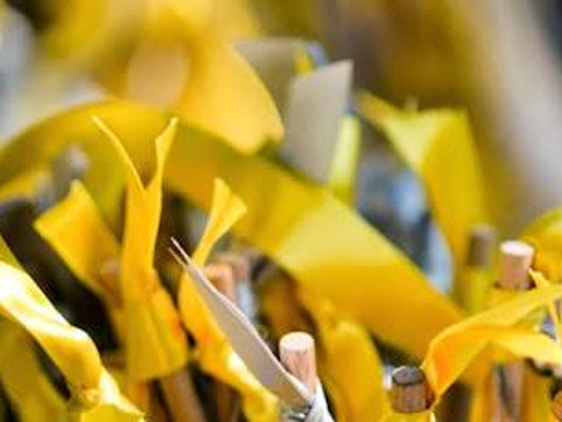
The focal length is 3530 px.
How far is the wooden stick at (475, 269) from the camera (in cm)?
92.0
